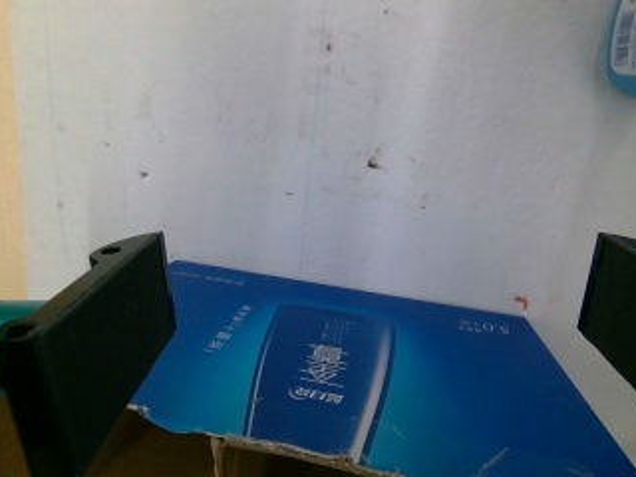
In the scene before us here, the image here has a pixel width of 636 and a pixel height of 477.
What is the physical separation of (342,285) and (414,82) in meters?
0.138

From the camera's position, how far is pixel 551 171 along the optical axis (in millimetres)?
261

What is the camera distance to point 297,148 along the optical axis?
28.0 centimetres

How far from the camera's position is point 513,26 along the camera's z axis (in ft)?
0.804

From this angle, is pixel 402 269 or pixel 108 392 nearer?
pixel 108 392

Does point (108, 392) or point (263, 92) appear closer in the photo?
point (108, 392)

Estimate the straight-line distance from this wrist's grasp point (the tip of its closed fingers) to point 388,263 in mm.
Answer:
179

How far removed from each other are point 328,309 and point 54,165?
21.6cm

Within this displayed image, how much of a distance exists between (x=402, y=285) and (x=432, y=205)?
5.7 centimetres

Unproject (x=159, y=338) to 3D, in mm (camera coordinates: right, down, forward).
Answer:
(-34, 22, 94)

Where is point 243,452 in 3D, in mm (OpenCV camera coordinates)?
(-29, 84, 169)

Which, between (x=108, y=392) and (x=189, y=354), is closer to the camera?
(x=108, y=392)

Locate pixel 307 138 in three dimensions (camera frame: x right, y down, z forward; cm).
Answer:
(-0.7, -6.4, 27.7)

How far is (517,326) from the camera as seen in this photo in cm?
26.4

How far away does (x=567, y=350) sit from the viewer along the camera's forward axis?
28.5 centimetres

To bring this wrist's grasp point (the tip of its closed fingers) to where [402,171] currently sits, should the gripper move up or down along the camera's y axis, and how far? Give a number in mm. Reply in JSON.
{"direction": "up", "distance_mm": 50}

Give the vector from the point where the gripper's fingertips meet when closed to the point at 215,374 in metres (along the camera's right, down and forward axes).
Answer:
(-0.056, 0.047, 0.063)

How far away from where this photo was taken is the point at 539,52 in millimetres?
246

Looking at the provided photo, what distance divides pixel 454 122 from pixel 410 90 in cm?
3.3

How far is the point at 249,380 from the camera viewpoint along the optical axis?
0.575 ft

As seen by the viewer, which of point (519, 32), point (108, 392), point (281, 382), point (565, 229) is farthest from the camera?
point (565, 229)

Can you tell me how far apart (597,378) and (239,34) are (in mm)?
329

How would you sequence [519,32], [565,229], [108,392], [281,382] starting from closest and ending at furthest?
[108,392] → [281,382] → [519,32] → [565,229]

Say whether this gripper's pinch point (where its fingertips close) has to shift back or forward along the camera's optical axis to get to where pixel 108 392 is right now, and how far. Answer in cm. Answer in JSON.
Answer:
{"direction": "back", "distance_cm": 3.8}

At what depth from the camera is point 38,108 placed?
0.977 feet

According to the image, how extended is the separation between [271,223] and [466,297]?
0.140 metres

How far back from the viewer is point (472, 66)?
25.3 cm
